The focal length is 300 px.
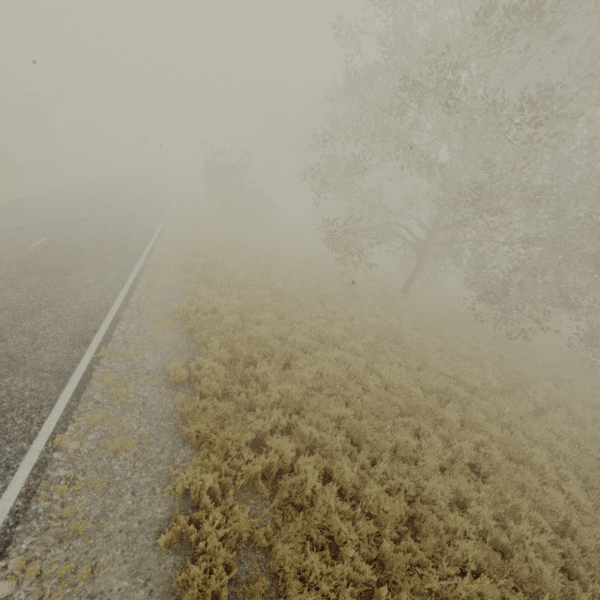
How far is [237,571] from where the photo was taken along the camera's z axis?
14.3 ft

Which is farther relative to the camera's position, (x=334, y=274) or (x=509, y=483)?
(x=334, y=274)

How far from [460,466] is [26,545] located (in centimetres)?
793

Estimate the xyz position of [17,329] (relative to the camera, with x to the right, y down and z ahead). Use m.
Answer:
(-6.80, 0.71, 7.22)

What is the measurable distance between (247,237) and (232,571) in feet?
67.4

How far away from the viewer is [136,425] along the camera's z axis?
238 inches

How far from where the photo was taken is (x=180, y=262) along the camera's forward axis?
14.5m

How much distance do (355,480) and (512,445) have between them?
4884 millimetres

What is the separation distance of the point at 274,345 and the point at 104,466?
5335 millimetres

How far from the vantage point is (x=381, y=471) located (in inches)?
250

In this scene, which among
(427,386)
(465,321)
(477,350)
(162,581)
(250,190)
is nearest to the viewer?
(162,581)

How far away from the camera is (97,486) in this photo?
4824 mm

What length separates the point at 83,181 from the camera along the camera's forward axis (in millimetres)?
24719

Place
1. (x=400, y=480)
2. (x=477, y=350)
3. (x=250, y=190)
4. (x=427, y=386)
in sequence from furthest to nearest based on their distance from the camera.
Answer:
(x=250, y=190) → (x=477, y=350) → (x=427, y=386) → (x=400, y=480)

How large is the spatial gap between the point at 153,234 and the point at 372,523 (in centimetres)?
1675

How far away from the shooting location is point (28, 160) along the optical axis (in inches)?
997

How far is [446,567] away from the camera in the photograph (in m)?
4.93

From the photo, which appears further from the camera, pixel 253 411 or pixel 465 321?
pixel 465 321

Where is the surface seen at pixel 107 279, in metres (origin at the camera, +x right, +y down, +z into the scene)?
(-6.87, -0.72, 10.70)

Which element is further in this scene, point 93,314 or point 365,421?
point 93,314

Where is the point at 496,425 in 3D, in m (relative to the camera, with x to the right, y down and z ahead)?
(5.89, 3.75, 9.00)
